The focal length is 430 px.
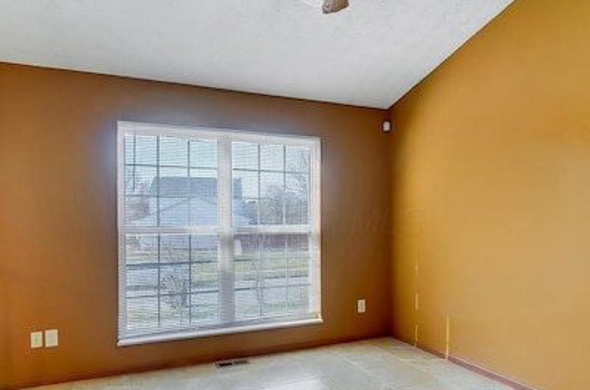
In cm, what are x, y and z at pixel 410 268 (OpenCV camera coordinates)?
(109, 69, 391)

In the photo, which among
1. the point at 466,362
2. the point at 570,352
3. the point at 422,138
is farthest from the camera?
the point at 422,138

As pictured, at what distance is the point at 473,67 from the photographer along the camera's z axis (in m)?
3.22

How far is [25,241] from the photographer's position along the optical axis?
3.15 metres

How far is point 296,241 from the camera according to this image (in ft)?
13.0

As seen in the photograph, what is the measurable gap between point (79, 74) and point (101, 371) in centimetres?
220

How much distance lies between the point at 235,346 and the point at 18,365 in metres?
1.52

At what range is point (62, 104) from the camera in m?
3.28

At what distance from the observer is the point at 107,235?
10.9 ft

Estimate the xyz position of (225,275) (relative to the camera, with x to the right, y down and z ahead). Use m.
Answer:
(-0.59, 0.70, 3.70)

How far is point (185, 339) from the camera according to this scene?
11.4ft

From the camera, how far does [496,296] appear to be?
295cm

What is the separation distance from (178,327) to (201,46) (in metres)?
2.18

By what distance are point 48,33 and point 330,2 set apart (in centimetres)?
194

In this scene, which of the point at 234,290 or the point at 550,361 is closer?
the point at 550,361

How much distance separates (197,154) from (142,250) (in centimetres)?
89

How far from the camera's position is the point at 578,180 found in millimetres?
2427

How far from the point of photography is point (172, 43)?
10.2 feet

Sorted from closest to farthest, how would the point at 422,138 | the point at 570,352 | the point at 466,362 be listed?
the point at 570,352 → the point at 466,362 → the point at 422,138

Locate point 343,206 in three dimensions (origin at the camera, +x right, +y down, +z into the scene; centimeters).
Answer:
(48, 11, 406)

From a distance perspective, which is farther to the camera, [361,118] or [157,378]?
[361,118]

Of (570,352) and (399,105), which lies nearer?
(570,352)

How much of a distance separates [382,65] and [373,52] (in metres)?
0.23
